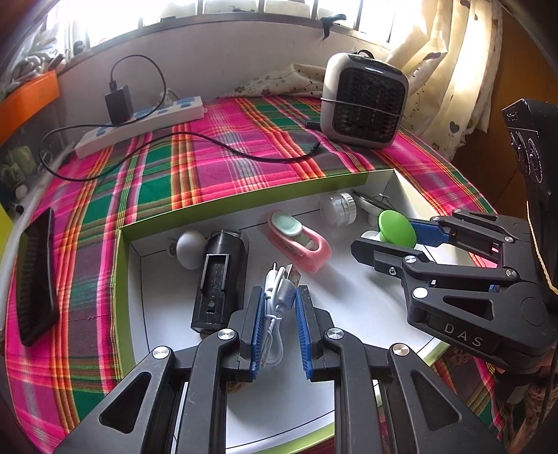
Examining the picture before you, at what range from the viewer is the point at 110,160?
229 mm

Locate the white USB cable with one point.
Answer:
[277, 300]

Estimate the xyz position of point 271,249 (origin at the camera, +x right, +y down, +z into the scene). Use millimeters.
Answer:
(-5, 8, 154)

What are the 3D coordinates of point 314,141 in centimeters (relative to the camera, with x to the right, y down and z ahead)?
(4.8, -13.0, 26.7)

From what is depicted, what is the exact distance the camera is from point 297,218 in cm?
17.2

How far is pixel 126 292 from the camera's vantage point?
100 mm

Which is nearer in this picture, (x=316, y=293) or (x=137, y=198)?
(x=316, y=293)

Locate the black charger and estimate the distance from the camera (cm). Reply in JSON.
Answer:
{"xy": [218, 283], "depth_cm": 11.3}

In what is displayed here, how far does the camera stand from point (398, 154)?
285 mm

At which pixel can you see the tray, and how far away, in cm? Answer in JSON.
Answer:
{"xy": [244, 206], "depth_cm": 14.7}

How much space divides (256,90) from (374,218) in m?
0.39

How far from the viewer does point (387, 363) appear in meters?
0.06

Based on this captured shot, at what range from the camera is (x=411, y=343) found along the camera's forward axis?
114mm

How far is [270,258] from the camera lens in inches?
5.86

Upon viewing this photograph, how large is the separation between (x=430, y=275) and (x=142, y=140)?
1.242 feet

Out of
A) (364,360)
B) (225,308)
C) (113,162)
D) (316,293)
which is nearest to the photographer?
(364,360)

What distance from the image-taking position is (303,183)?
0.494 feet

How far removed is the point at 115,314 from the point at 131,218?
11.3cm

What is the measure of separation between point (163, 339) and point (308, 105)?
44.7 cm

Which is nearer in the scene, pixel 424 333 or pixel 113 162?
pixel 424 333
